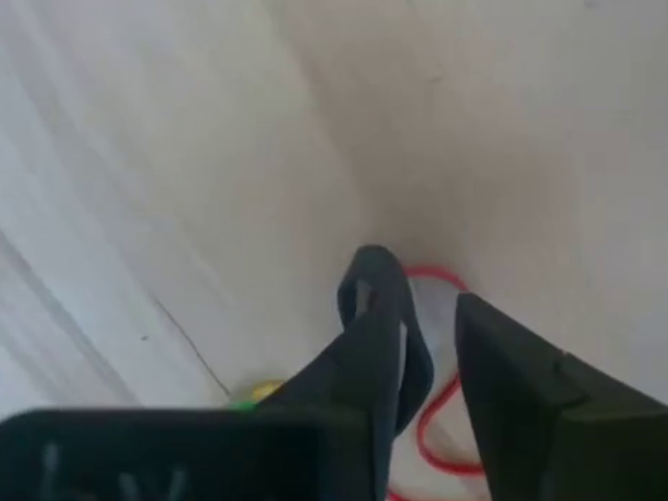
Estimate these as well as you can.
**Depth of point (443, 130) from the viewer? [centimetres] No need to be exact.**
12 centimetres

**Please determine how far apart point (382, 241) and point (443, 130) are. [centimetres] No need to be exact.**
3 centimetres

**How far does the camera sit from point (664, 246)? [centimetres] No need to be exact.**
12 centimetres

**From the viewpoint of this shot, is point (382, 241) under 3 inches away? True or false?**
false

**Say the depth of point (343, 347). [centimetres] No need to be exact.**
8 centimetres

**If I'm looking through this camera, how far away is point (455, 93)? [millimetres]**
114 millimetres

